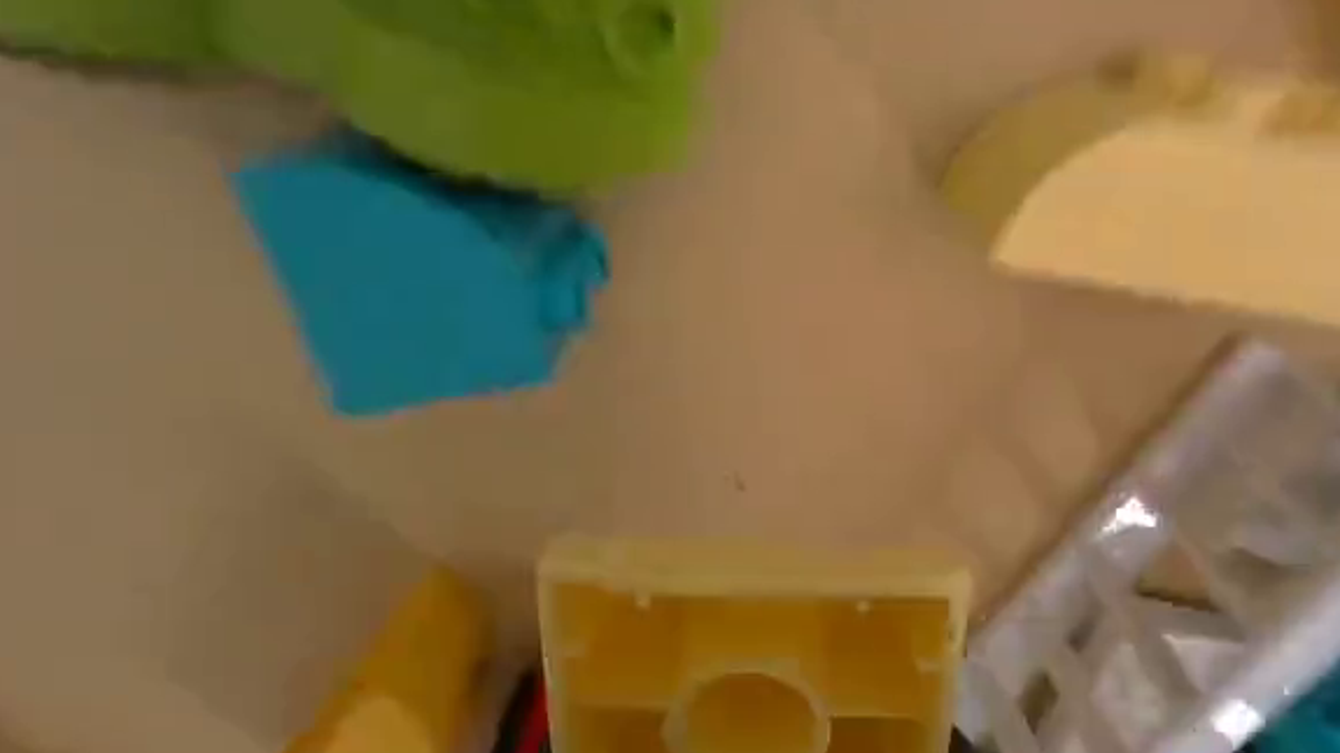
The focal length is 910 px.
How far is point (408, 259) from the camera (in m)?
0.096
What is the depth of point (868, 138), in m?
0.119
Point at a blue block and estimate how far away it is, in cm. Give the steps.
Position in the image: (432, 292)
Edges: (283, 289), (597, 232)
Size in pixels = sqrt((597 - 283)^2 + (289 - 232)^2) = 319 px
Physical size: about 3.6 cm
Distance from the camera = focal length * physical size / size in pixels = 910 * 3.6 / 319 = 10.3 cm
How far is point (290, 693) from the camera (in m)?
0.172
